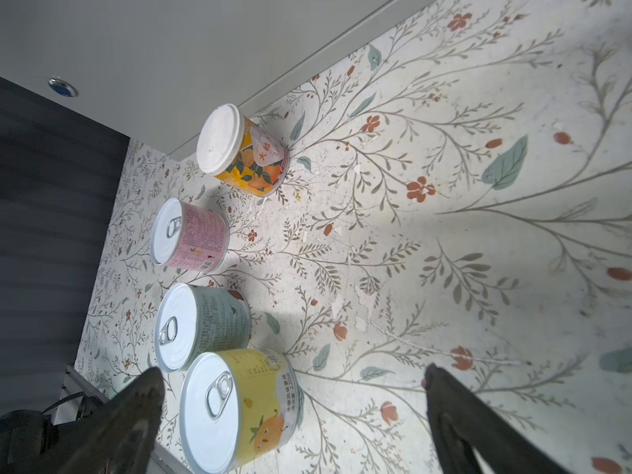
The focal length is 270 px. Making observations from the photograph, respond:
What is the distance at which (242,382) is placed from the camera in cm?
18.4

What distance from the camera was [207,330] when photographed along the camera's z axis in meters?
0.228

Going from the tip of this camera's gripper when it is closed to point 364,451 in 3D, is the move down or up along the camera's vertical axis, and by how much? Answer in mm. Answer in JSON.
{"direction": "down", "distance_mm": 84}

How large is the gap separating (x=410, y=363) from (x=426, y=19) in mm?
251

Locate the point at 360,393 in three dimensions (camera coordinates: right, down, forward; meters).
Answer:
(0.030, 0.102, 0.191)

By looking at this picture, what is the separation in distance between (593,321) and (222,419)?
8.47 inches

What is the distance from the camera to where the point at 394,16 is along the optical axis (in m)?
0.234

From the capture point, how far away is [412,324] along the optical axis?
182mm

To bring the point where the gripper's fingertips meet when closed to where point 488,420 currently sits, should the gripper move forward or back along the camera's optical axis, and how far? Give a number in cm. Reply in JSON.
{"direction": "back", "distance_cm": 2.4}

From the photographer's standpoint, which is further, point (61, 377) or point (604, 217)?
point (61, 377)

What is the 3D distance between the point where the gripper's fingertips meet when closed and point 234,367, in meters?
0.114

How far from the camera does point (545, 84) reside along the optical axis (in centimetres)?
16.8

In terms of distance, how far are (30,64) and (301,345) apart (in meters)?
0.407

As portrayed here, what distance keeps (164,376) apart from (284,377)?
0.738 feet

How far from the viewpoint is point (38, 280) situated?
556 mm

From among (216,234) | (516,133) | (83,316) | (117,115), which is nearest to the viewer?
(516,133)

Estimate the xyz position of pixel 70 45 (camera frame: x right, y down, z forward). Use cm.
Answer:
(-25.2, -18.4, 24.9)

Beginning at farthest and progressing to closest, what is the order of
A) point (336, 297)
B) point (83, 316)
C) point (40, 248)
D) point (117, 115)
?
point (83, 316), point (40, 248), point (117, 115), point (336, 297)

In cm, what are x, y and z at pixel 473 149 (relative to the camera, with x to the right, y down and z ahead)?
(10.3, -5.4, 18.3)

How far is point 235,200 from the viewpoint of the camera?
0.333 metres

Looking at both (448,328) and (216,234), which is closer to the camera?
(448,328)

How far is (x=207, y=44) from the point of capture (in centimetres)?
25.4

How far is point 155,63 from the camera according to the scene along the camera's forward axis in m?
0.271

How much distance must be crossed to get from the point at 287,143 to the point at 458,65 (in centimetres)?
16.7

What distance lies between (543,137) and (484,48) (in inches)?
3.02

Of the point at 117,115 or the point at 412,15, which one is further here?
the point at 117,115

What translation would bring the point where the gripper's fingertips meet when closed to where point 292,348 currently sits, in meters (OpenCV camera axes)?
(-0.013, 0.042, 0.138)
